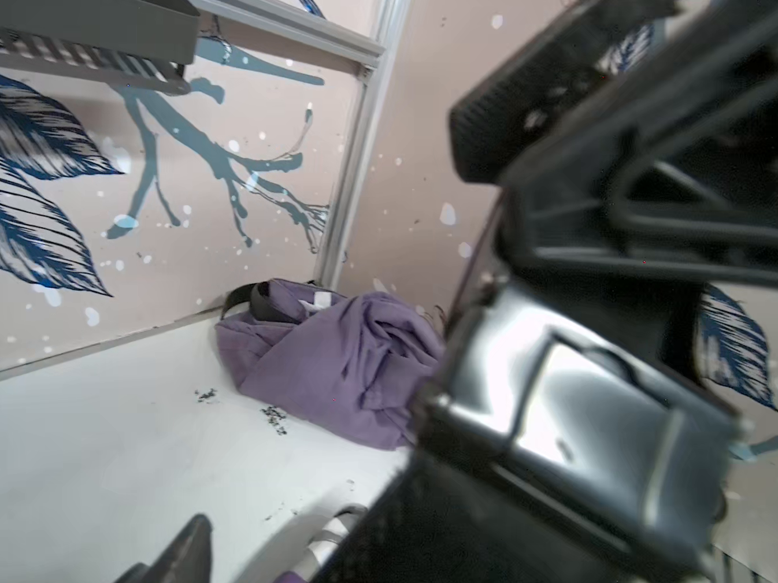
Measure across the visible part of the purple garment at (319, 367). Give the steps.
True size: about 18.2 cm
Edge pixels: (301, 419), (344, 297)
Size in pixels = sqrt((344 - 301)^2 + (419 - 297)^2) = 129 px
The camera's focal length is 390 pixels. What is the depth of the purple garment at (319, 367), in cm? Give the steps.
Depth = focal length * true size / size in pixels = 390 * 18.2 / 129 = 55.0 cm
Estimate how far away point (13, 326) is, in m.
0.478
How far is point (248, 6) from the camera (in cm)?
46.2
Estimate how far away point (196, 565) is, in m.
0.085
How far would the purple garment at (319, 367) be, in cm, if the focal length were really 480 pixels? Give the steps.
Depth = focal length * true size / size in pixels = 480 * 18.2 / 129 = 67.7 cm
